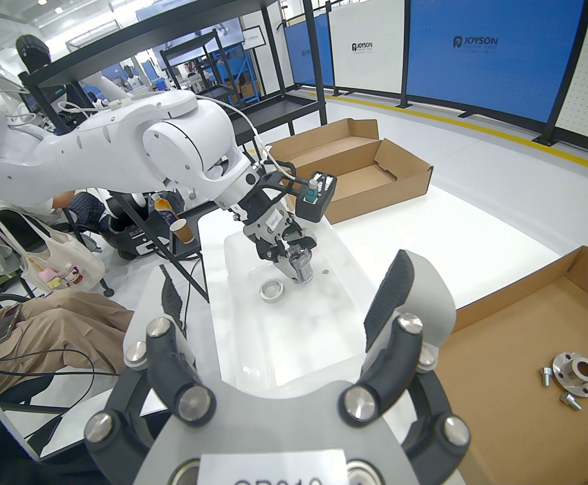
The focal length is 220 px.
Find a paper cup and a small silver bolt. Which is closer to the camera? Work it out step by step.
Paper cup: at (180, 228), depth ≈ 107.2 cm
Small silver bolt: at (98, 426), depth ≈ 5.8 cm
Compare the depths: 5.8 < 107.2
Closer to the camera: small silver bolt
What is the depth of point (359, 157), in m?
0.650
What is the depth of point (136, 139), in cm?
24.6
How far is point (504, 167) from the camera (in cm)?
130.6
